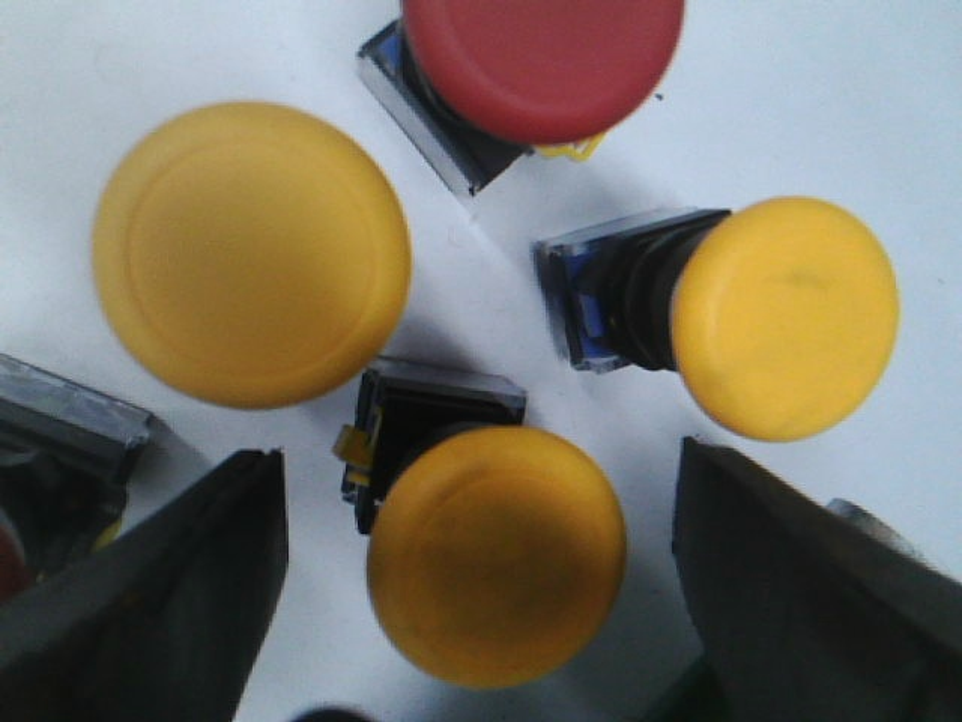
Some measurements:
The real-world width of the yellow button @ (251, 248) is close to 3.7 cm.
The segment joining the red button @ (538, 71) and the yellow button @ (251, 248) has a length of 4.3 cm.
